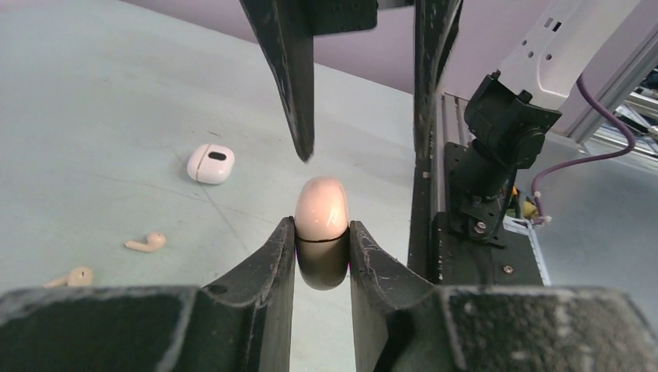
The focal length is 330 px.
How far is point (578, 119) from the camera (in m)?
0.666
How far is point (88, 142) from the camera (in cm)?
36.6
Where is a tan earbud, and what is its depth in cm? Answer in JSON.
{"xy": [78, 278], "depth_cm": 25.1}
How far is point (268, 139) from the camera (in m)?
0.446
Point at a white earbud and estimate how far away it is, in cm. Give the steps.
Position in the image: (156, 240)
Endpoints: (133, 249), (165, 237)
Size in pixels = √((165 - 133)² + (249 - 237)²) = 34 px
Physical size ≈ 2.8 cm
Depth = focal length · physical size / size in pixels = 330 · 2.8 / 34 = 27.2 cm
